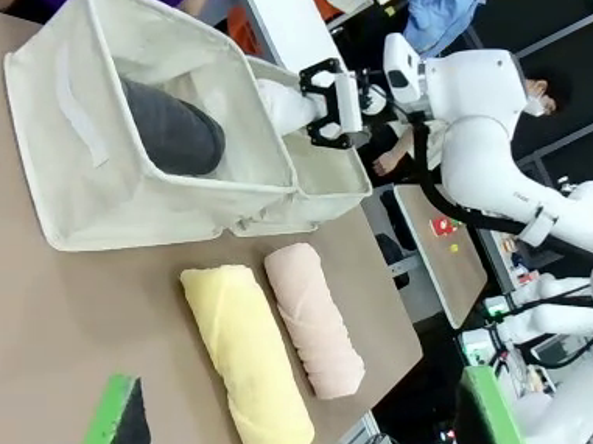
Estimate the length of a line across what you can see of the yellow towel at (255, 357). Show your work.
Actual size ≈ 7.4 cm
Endpoints: (218, 372), (283, 346)
Size in the image = √((283 − 218)² + (372 − 346)²) = 70 px
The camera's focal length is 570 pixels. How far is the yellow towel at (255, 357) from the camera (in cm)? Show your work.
Depth = focal length × actual size ÷ size in the image = 570 × 7.4 ÷ 70 = 60.3 cm
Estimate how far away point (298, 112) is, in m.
0.800
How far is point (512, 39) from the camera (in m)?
3.823
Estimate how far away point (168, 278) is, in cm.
60.1
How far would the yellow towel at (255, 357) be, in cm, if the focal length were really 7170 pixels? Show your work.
Depth = focal length × actual size ÷ size in the image = 7170 × 7.4 ÷ 70 = 758.0 cm
